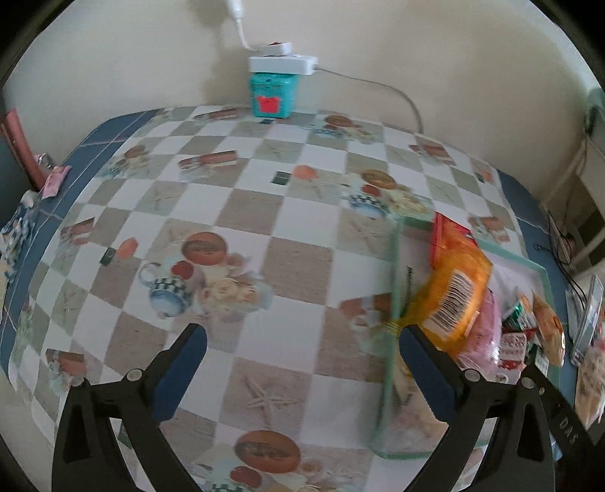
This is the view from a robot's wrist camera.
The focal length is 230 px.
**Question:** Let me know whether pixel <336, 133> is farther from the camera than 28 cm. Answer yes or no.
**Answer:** yes

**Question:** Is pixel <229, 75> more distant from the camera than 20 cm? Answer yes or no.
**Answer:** yes

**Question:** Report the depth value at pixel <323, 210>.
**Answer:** 26.4 cm

